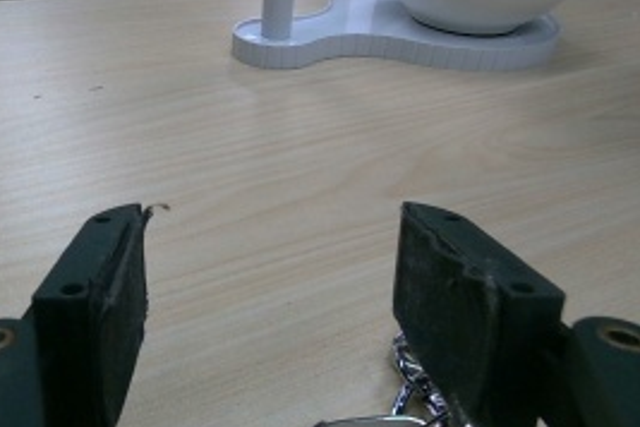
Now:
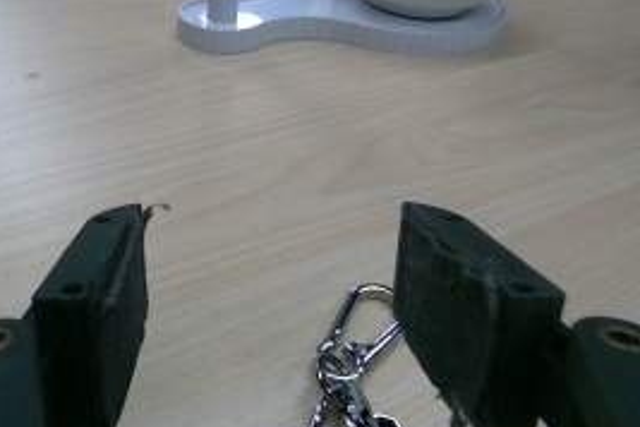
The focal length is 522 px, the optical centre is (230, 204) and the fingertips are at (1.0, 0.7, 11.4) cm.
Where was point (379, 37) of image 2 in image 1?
[432, 53]
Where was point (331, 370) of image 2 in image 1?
[411, 361]
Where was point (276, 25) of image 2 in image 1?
[329, 41]
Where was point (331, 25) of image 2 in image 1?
[384, 41]
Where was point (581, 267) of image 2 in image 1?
out of view
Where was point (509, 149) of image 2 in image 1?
[572, 158]
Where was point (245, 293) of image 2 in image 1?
[314, 288]
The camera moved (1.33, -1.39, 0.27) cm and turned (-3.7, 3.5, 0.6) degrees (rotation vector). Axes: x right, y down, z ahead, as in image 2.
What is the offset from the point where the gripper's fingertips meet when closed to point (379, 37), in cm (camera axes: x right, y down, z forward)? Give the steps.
Match in image 1: (432, 53)
Lens distortion: small
Without the rotation = (432, 53) rotated by (3.7, -3.5, -0.6) degrees = (398, 17)
Shift in y = 17 - 37 = -20 px
Pixels from centre = 17 - 204 = -187 px
Depth = (focal length · move down - pixels from centre · move ahead) / shift = (522 · (-1.39) - (-187) · 0.27) / (-20) = (-725.58 - (-50.49)) / (-20) = -675.09 / (-20) = 33.8 cm
Right of the camera = (x - centre x) · depth / focal length = (379 - 230) · 33.8 / 522 = 9.6 cm
Down from the camera = (y - centre y) · depth / focal length = (37 - 204) · 33.8 / 522 = -10.8 cm
Offset = (right, down, depth) - fingertips = (9.6, -10.8, 33.8) - (1.0, 0.7, 11.4) = (8.6, -11.5, 22.4) cm
Between the fingers? no
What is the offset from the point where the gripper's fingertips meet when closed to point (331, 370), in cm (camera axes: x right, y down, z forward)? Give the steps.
Match in image 1: (411, 361)
Lens distortion: small
Without the rotation = (411, 361) rotated by (3.7, -3.5, -0.6) degrees = (375, 321)
Shift in y = 321 - 370 = -49 px
Pixels from centre = 321 - 204 = 117 px
Depth = (focal length · move down - pixels from centre · move ahead) / shift = (522 · (-1.39) - 117 · 0.27) / (-49) = (-725.58 - 31.59) / (-49) = -757.17 / (-49) = 15.5 cm
Right of the camera = (x - centre x) · depth / focal length = (331 - 230) · 15.5 / 522 = 3.0 cm
Down from the camera = (y - centre y) · depth / focal length = (370 - 204) · 15.5 / 522 = 4.9 cm
Offset = (right, down, depth) - fingertips = (3.0, 4.9, 15.5) - (1.0, 0.7, 11.4) = (2.0, 4.2, 4.1) cm
Between the fingers? no
